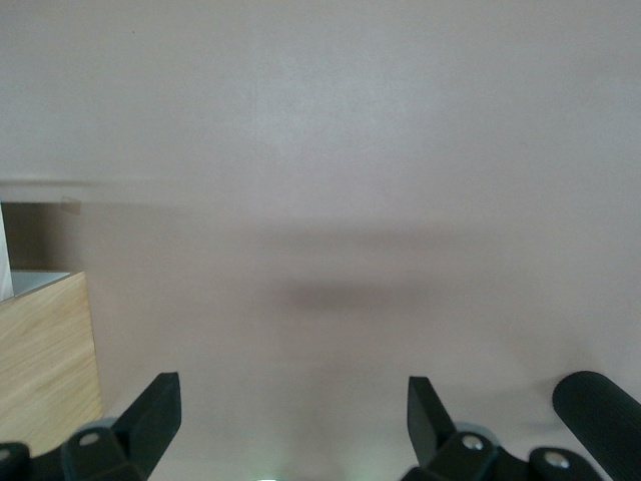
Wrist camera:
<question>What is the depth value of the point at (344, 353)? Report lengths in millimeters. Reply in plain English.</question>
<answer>Looks like 599 mm.</answer>
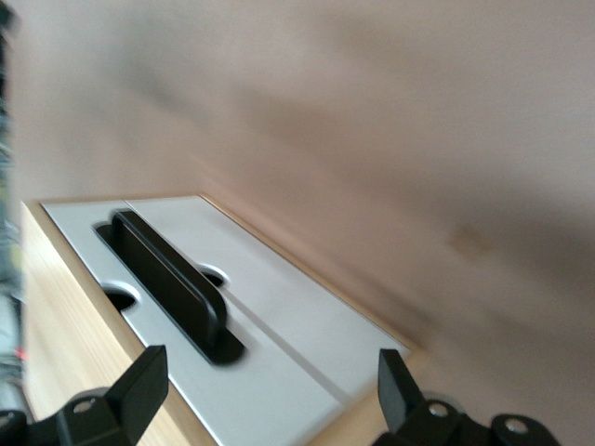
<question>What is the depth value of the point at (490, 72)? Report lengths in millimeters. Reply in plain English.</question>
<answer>Looks like 253 mm.</answer>
